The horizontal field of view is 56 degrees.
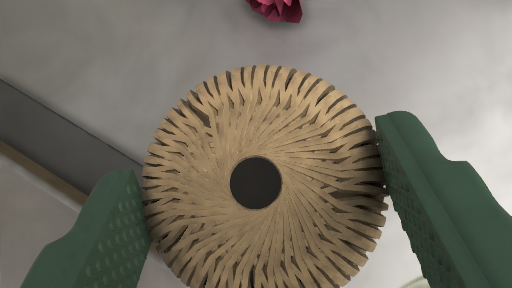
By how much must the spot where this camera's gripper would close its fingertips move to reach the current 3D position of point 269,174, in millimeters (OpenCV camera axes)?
(3, 2, -17)

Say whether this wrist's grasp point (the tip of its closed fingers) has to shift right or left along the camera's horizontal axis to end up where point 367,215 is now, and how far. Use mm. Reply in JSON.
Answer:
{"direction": "right", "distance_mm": 28}

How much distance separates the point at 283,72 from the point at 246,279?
0.057 m

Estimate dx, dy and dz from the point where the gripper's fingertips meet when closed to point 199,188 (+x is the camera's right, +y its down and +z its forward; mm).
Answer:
(-16, 6, -16)

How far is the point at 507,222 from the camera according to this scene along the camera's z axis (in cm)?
8.1

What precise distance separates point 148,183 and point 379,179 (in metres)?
0.063

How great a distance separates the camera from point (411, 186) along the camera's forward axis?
9.9cm

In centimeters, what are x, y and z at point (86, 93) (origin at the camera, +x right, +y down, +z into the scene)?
(-12.0, -3.6, 34.1)

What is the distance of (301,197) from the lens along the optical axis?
126 mm

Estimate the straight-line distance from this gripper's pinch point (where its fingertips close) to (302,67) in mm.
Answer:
186

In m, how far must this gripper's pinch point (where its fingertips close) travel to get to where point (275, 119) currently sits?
0.021

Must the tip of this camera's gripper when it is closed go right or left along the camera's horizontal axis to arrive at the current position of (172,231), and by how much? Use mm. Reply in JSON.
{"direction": "left", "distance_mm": 24}

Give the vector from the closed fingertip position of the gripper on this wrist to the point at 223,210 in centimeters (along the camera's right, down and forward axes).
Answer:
(-1.0, 1.1, -1.8)

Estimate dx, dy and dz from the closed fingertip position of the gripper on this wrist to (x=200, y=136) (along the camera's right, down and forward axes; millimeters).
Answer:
(-16, -9, -14)

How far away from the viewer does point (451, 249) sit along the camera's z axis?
7.9 centimetres

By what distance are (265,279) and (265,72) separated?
5.6 cm

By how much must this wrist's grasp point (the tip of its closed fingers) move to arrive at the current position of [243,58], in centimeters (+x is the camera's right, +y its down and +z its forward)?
(-0.9, -6.5, 18.1)

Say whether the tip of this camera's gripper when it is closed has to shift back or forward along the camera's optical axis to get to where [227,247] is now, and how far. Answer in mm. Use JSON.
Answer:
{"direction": "back", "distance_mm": 19}

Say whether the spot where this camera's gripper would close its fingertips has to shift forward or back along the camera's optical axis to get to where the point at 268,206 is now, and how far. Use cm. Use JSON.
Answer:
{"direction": "back", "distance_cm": 1.9}

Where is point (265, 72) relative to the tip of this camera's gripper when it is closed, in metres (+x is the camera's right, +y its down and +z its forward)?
(0.002, -0.027, -0.010)
